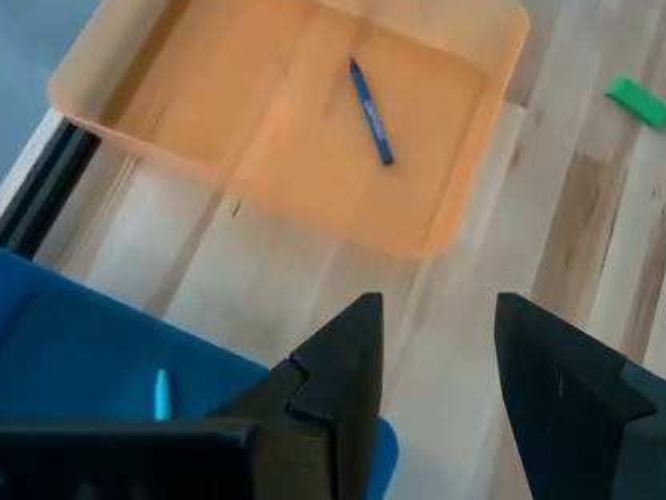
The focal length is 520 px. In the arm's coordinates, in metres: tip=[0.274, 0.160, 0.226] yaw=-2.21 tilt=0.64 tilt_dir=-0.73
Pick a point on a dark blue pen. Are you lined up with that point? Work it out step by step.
Dark blue pen: at (356, 71)
Where the gripper would land if lowered vertically: (393, 364)
Error right in the image ≈ -0.029 m
Error up in the image ≈ 0.214 m
Image right, in the arm's axes = (cos(yaw), sin(yaw)) = (cos(-2.21), sin(-2.21)) = (-0.597, -0.803)
Image up, in the arm's axes = (-sin(yaw), cos(yaw)) = (0.803, -0.597)
Move = error right * image right + error up * image up = -0.029 * (-0.597, -0.803) + 0.214 * (0.803, -0.597) = (0.189, -0.104) m
New position = tip + move = (0.274, 0.160) + (0.189, -0.104) = (0.463, 0.056) m
Distance to move = sqrt(0.189^2 + (-0.104)^2) = 0.216 m
Lined up (within 0.02 m)? 0.216 >= 0.02, so no
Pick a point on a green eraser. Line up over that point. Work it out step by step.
Green eraser: at (626, 90)
Where the gripper would land if lowered vertically: (393, 364)
Error right in the image ≈ 0.183 m
Error up in the image ≈ 0.207 m
Image right, in the arm's axes = (cos(yaw), sin(yaw)) = (cos(-2.21), sin(-2.21)) = (-0.597, -0.803)
Image up, in the arm's axes = (-sin(yaw), cos(yaw)) = (0.803, -0.597)
Move = error right * image right + error up * image up = 0.183 * (-0.597, -0.803) + 0.207 * (0.803, -0.597) = (0.057, -0.271) m
New position = tip + move = (0.274, 0.160) + (0.057, -0.271) = (0.331, -0.111) m
Distance to move = sqrt(0.057^2 + (-0.271)^2) = 0.277 m
Lined up before the move (within 0.02 m)? 0.277 >= 0.02, so no
